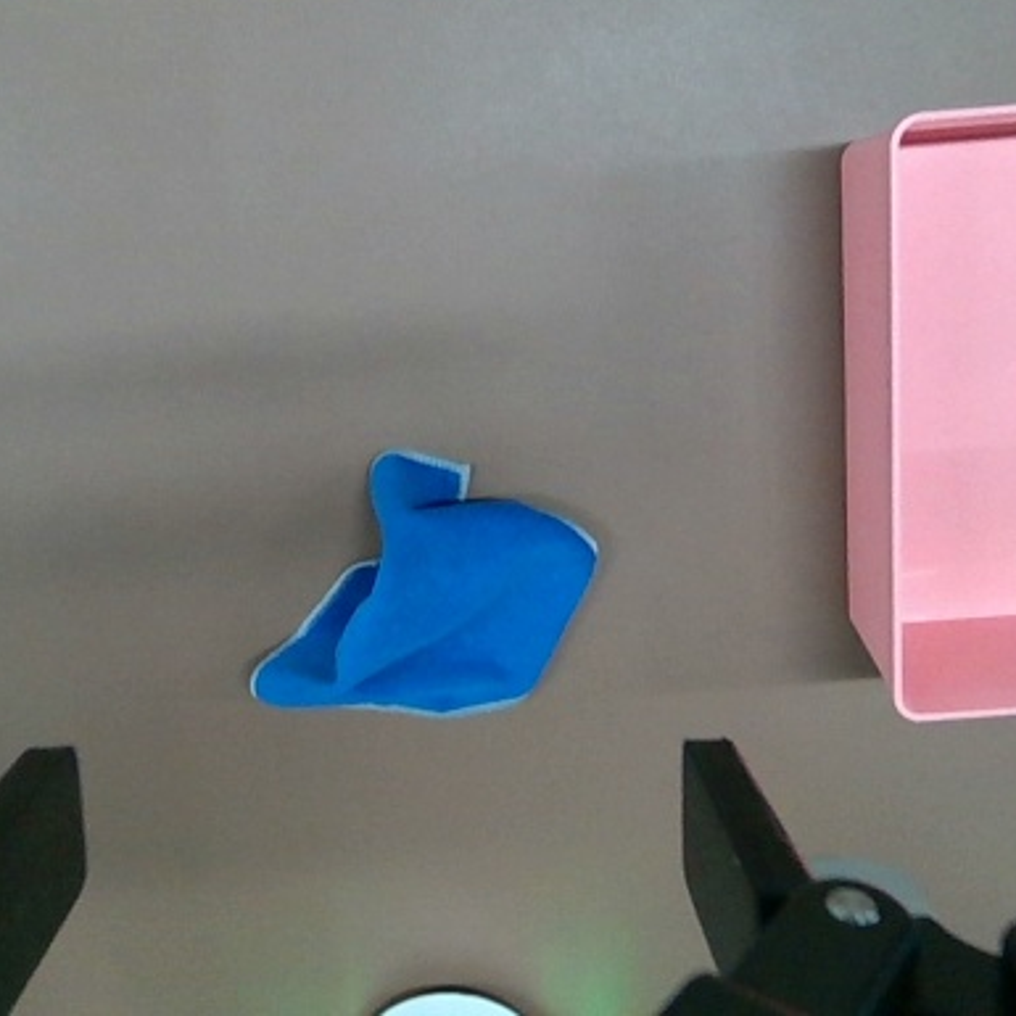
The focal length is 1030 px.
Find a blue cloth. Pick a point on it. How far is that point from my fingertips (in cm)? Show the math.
Where the fingertips would meet: at (387, 758), depth ≈ 16.4 cm
Blue cloth: at (444, 626), depth ≈ 62.8 cm
Forward = object depth − fingertip depth = 62.8 − 16.4 = 46.4 cm
Right of the fingertips ≈ 0.4 cm
Down from the fingertips ≈ 8.8 cm
Distance = √(forward² + right² + down²) = √(46.4² + 0.4² + 8.8²) = 47.2 cm
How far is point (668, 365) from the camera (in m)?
0.621
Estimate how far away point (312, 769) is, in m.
0.687
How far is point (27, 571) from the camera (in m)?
0.664
